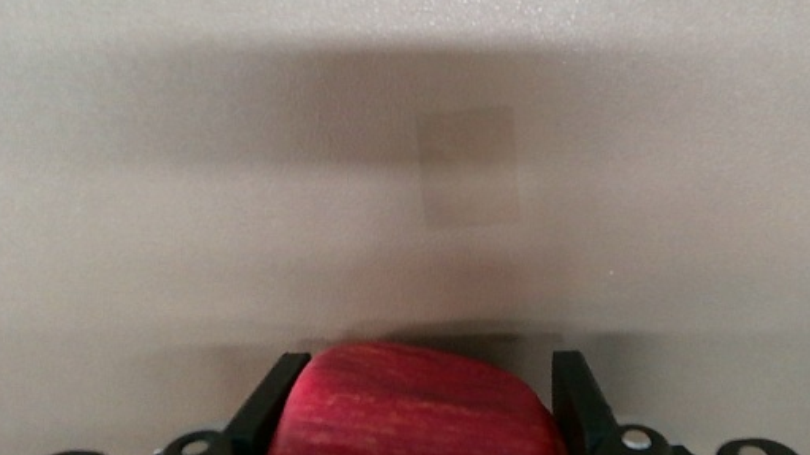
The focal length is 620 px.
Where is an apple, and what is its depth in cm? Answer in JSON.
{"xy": [395, 432], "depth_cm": 11.1}
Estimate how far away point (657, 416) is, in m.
0.164
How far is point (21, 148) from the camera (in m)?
0.143
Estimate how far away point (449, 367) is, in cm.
13.5
